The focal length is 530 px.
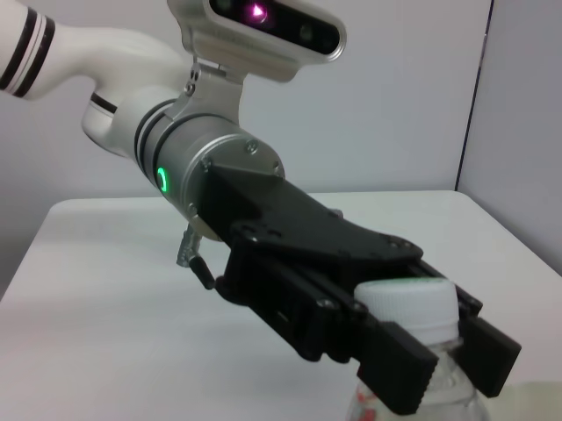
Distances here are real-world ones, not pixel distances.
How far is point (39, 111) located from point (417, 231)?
50.1 centimetres

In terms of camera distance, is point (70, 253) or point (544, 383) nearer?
point (544, 383)

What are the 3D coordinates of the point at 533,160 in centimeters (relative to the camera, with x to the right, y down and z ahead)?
(30.9, -6.4, 67.3)

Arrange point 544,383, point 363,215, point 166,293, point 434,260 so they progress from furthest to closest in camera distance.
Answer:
point 363,215
point 434,260
point 166,293
point 544,383

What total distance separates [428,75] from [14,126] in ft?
1.821

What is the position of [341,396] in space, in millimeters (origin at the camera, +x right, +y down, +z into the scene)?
(43, 146, 420)

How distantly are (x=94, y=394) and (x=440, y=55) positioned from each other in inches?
24.09

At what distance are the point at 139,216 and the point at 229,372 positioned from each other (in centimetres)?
31.4

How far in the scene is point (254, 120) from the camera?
2.397 feet

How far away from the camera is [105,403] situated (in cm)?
40.3

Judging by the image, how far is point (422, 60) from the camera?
0.747m

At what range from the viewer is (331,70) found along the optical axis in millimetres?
724

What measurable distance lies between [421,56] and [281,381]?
0.510 m

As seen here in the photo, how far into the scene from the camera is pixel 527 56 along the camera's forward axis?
2.213 feet

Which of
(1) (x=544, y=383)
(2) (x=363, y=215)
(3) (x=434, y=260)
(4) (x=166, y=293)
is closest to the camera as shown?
(1) (x=544, y=383)

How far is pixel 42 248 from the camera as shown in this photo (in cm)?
60.4

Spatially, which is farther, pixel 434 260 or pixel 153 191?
pixel 153 191

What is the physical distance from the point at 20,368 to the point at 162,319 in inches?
4.77

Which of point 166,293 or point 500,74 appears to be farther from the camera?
point 500,74

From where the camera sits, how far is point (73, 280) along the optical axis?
54.9 cm

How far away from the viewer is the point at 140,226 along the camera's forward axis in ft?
2.175

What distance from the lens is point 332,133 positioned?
0.764m

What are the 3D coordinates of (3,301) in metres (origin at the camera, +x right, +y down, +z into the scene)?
(-0.270, 0.086, 0.513)
